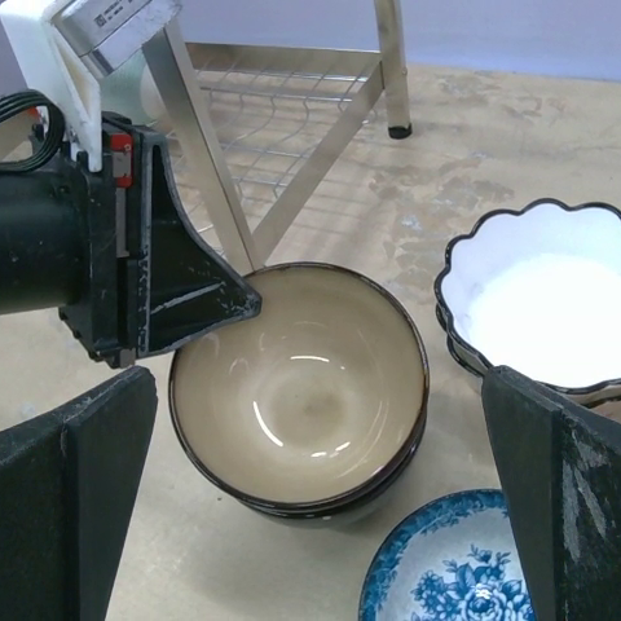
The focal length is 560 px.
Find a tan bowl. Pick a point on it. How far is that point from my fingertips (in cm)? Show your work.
Where the fingertips would meet: pixel (318, 377), depth ≈ 15.0 cm
Tan bowl: pixel (300, 384), depth ≈ 31.0 cm
Forward = object depth − fingertip depth = 31.0 − 15.0 = 16.0 cm
Right of the fingertips ≈ -1.2 cm
Down from the fingertips ≈ 2.1 cm
Total distance = √(forward² + right² + down²) = √(16.0² + (-1.2)² + 2.1²) = 16.2 cm
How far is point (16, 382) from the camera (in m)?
0.45
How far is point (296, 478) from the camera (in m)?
0.28
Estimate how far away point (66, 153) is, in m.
0.21
